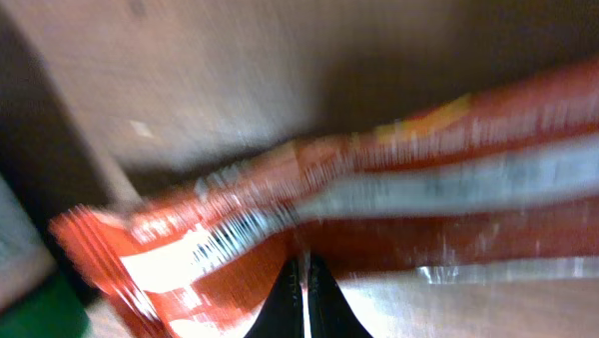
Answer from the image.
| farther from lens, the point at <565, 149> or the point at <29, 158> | the point at <29, 158> |
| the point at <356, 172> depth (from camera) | 0.09m |
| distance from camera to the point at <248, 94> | 0.09m |
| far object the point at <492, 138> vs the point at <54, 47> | the point at <54, 47> |
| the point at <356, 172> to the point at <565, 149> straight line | 0.05m |
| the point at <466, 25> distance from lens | 0.08m |
